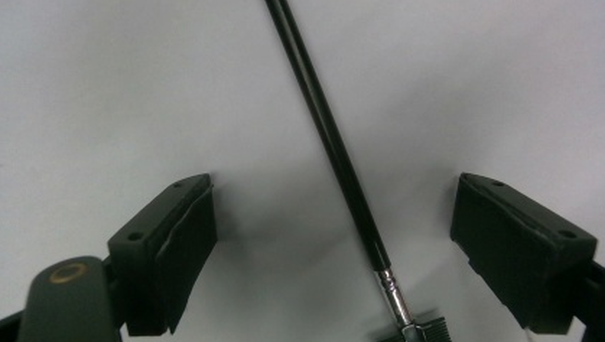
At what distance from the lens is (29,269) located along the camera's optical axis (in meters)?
0.105

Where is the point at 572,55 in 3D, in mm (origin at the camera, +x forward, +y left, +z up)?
(94, -82, 35)

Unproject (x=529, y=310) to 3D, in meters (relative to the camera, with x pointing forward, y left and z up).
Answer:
(0.063, -0.046, -0.028)

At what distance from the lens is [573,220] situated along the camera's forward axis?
10.2cm

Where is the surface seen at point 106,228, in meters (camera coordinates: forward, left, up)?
(0.103, 0.065, -0.019)

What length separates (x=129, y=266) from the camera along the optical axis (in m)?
0.057

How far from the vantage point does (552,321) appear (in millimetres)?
61

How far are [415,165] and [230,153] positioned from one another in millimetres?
59

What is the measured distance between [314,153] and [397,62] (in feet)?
0.123

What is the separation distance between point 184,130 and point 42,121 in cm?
4.5

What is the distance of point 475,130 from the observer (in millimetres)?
98

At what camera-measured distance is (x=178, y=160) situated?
0.099 meters

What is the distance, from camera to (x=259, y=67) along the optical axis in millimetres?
95

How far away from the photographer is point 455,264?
104 mm

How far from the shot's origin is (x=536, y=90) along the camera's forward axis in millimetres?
96

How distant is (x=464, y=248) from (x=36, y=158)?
0.132m

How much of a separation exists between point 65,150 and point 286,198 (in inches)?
2.83
